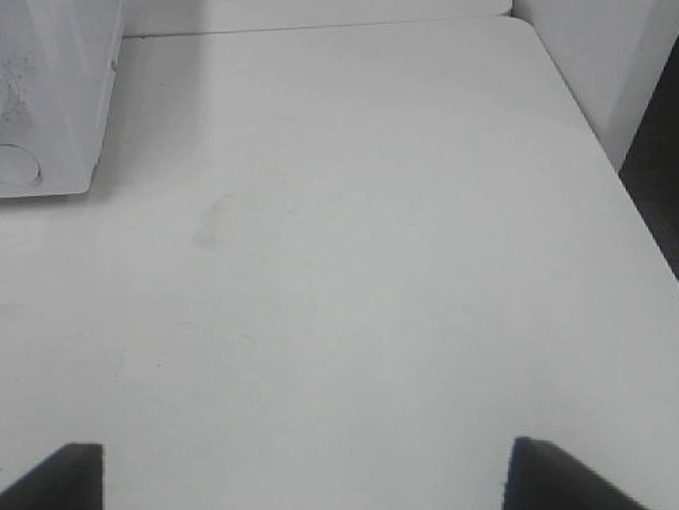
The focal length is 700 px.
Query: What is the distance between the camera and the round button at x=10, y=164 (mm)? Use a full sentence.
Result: The z-distance from the camera to the round button at x=10, y=164 is 485 mm.
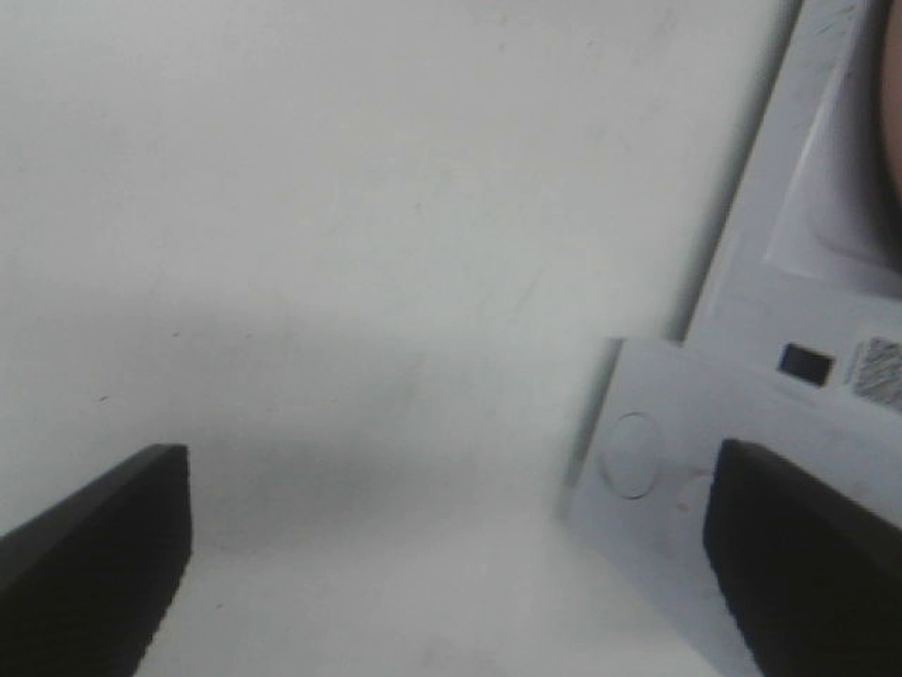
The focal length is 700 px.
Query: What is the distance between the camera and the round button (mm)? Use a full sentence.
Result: The z-distance from the camera to the round button is 307 mm.
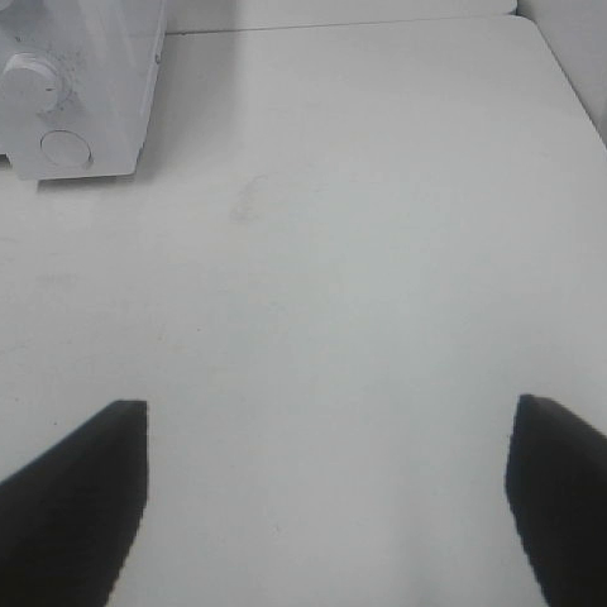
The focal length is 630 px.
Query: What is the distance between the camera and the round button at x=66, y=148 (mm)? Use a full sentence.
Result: The z-distance from the camera to the round button at x=66, y=148 is 485 mm.
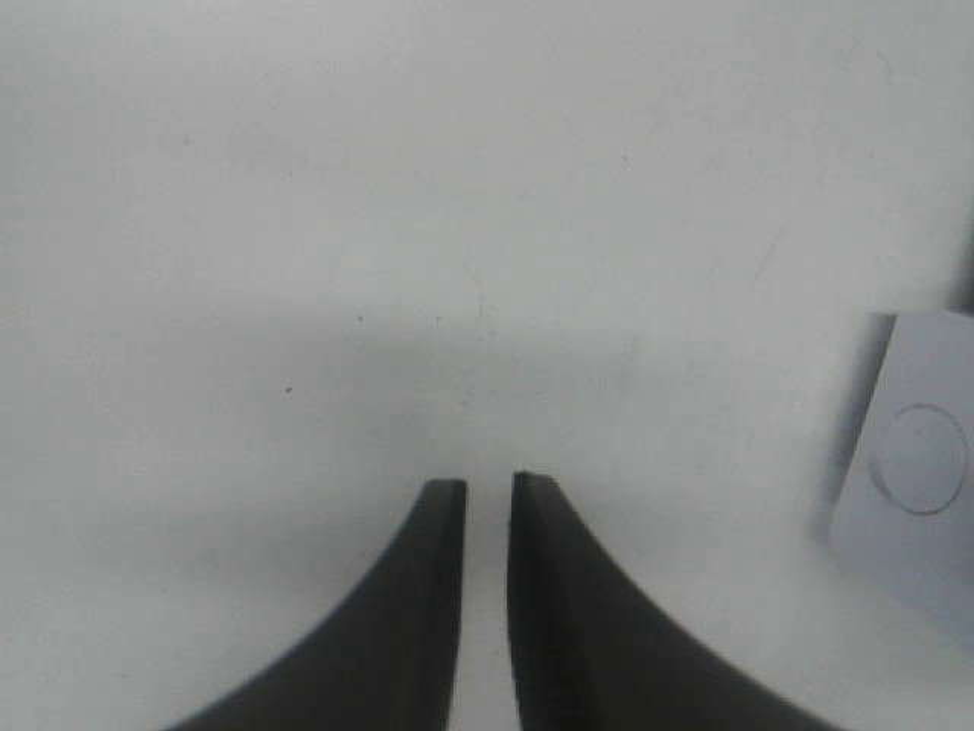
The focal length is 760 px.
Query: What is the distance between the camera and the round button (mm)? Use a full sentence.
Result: The z-distance from the camera to the round button is 259 mm.
